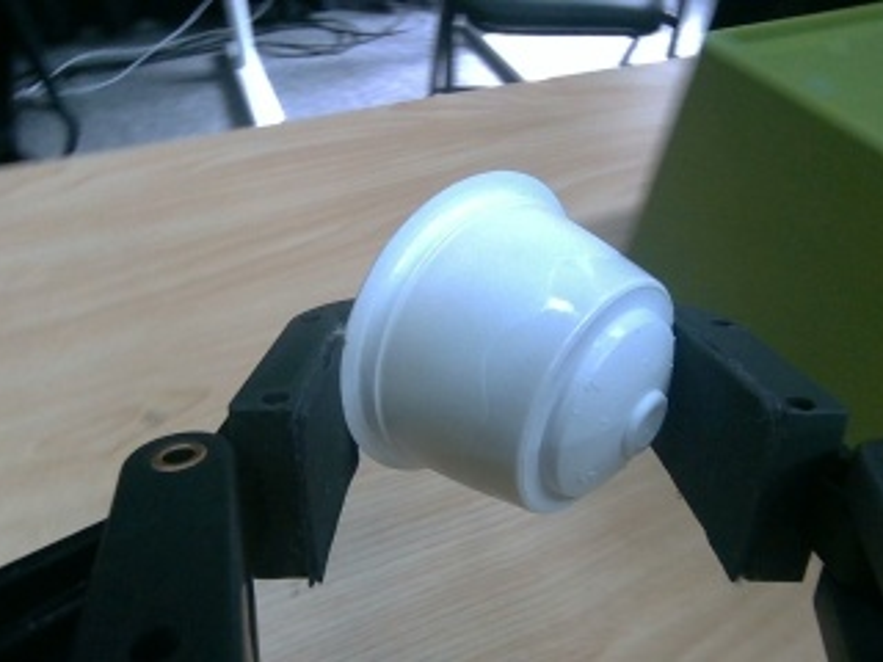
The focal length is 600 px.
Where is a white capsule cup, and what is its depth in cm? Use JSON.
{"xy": [506, 351], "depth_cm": 8.0}
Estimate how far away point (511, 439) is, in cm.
7.9
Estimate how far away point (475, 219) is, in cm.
9.1
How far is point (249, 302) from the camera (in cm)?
26.1
